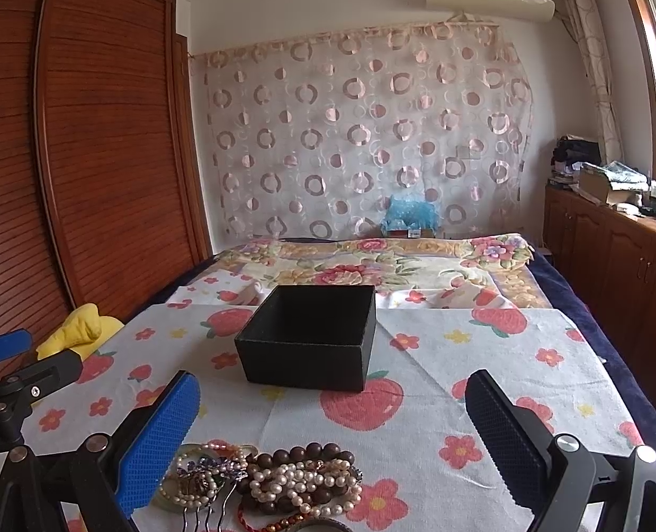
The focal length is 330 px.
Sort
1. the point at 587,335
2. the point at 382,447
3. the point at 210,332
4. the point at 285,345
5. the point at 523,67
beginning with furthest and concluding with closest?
1. the point at 523,67
2. the point at 587,335
3. the point at 210,332
4. the point at 285,345
5. the point at 382,447

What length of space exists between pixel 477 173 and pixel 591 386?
1.970 m

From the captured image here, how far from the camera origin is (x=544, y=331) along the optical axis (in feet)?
1.121

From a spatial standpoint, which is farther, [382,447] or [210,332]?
[210,332]

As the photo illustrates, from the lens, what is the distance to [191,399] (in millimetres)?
100

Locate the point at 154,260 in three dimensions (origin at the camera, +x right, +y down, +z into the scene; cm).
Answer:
(-69.3, -2.7, 117.8)

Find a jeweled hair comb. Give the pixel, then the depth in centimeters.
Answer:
(206, 483), 18.7 centimeters

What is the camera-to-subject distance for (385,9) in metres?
1.659

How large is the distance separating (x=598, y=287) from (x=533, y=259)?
0.554 meters

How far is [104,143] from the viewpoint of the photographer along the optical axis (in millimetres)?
869

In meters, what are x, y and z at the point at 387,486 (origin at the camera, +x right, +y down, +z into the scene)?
(0.044, 0.162, 0.198)

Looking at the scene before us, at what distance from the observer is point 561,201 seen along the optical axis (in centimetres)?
164.8

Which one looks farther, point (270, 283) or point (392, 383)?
point (270, 283)

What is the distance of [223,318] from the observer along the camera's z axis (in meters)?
0.468

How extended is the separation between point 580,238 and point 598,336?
3.515 ft

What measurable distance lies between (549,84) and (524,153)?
0.574 m

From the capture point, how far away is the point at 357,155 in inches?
81.51

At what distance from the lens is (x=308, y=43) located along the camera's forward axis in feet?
6.008

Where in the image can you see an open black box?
[307, 342]
